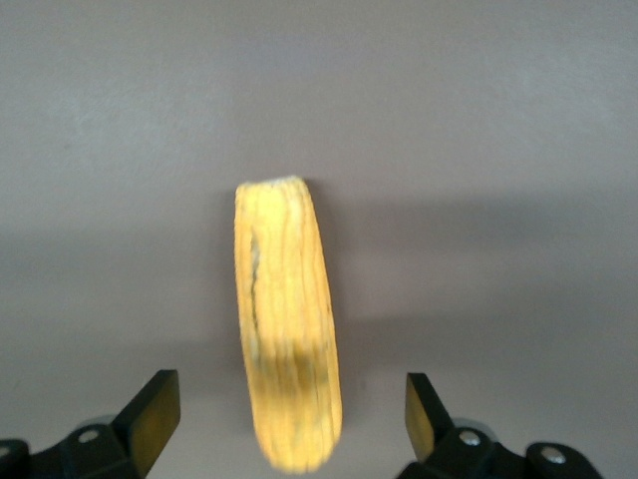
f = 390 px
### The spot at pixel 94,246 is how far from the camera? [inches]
8.6

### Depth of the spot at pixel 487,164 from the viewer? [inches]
8.3

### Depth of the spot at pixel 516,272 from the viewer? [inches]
8.8

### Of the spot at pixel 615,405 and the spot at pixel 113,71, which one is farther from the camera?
spot at pixel 615,405

